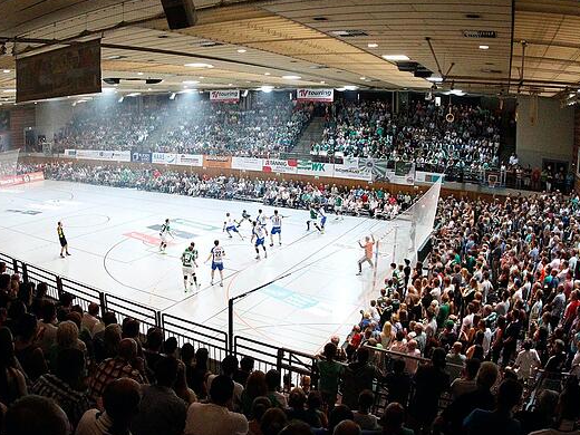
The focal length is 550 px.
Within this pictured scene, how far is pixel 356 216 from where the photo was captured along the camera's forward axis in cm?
3058

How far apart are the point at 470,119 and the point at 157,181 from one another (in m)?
21.9

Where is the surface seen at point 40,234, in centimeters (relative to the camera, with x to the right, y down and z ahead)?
(-1166, 81, 2479)

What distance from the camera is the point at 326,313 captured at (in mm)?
15201

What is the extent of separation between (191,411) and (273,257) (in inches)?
710

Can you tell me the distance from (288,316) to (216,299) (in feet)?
8.45

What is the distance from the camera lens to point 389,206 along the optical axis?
98.6 ft

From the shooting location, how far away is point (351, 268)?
19.9 m

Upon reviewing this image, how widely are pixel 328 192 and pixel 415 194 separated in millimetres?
5114

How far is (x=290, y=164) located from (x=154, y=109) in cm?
1871

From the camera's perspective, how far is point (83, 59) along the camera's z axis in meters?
7.90

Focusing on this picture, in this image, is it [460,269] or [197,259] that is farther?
[197,259]

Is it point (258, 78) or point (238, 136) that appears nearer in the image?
point (258, 78)

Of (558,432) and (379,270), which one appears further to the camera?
(379,270)

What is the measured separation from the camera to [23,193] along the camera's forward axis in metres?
38.4

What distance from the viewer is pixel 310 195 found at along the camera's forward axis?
109ft

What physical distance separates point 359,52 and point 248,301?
24.7 ft

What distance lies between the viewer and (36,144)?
5176cm

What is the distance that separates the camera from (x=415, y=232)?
55.8 feet

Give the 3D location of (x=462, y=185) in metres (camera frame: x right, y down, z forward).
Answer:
(8.71, -1.61, 28.97)

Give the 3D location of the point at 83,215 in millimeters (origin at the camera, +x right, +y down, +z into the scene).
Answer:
(-11587, -98, 29909)

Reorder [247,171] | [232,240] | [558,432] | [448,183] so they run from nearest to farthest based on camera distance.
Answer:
[558,432], [232,240], [448,183], [247,171]

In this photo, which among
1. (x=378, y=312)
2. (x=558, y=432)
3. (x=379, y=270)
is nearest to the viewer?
(x=558, y=432)
